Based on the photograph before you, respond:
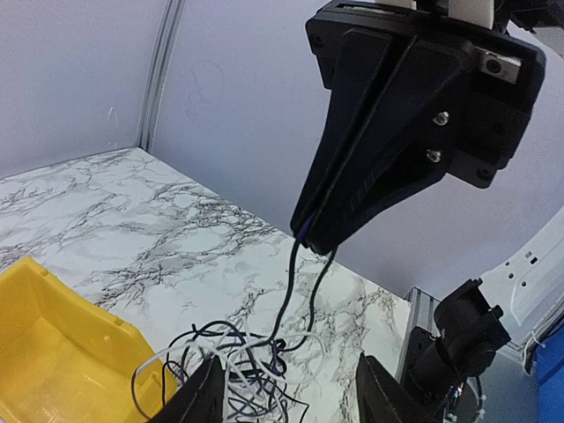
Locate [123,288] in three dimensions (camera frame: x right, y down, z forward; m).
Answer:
(-0.196, 0.085, 0.314)

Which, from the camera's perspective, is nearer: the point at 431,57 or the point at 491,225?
the point at 431,57

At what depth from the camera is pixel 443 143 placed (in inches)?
4.11

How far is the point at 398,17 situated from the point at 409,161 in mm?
60

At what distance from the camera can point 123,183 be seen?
0.50 meters

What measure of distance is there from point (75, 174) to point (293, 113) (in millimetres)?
439

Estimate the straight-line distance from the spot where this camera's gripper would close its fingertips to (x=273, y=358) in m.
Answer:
0.24

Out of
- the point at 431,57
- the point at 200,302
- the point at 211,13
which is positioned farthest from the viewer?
the point at 211,13

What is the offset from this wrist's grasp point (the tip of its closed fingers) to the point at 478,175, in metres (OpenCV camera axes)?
(0.086, -0.072, 0.023)

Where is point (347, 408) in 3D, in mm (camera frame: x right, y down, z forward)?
(65, 205, 271)

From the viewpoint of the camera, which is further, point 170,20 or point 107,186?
point 170,20

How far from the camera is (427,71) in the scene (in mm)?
79

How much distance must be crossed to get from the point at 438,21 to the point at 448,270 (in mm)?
500

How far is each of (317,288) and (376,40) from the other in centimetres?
38.5

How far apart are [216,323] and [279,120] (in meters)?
0.39

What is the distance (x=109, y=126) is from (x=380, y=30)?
0.69 metres

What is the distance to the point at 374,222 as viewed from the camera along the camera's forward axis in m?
0.53

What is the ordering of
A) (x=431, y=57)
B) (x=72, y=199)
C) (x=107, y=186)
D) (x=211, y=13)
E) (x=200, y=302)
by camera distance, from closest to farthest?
(x=431, y=57) → (x=200, y=302) → (x=72, y=199) → (x=107, y=186) → (x=211, y=13)

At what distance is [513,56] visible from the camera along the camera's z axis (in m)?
0.07

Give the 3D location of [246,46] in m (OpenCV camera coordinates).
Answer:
(-0.082, -0.341, 0.523)

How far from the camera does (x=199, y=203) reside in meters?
0.53

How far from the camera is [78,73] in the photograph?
45.2 centimetres

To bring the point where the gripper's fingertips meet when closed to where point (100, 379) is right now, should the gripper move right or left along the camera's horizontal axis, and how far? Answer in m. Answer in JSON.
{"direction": "left", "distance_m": 0.172}

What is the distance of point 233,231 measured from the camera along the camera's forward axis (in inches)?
19.47

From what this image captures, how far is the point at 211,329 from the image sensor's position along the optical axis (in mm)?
313

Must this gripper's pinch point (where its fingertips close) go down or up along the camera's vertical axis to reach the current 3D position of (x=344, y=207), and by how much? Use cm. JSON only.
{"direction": "up", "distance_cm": 5.6}

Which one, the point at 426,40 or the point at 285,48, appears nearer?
the point at 426,40
